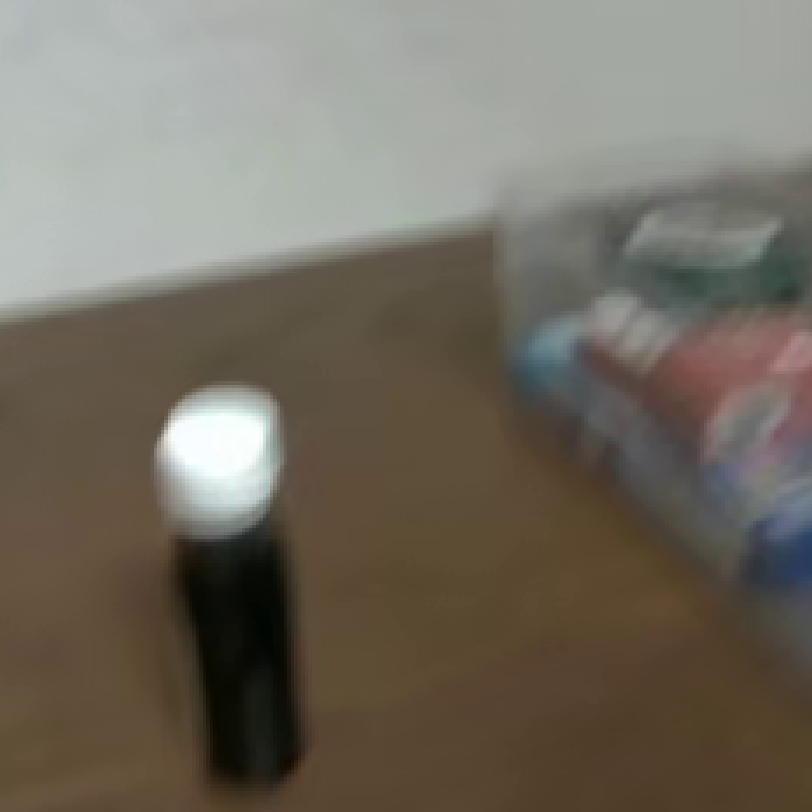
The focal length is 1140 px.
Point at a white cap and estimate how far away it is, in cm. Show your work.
Position in the image: (222, 432)
Edges: (159, 462), (281, 462)
Span in the image = 281 - 159 = 122 px
Actual span ~ 3.2 cm
Depth = focal length * actual span / span in the image = 1140 * 3.2 / 122 = 29.9 cm
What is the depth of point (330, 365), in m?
0.565
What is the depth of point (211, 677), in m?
0.316
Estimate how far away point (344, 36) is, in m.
0.627
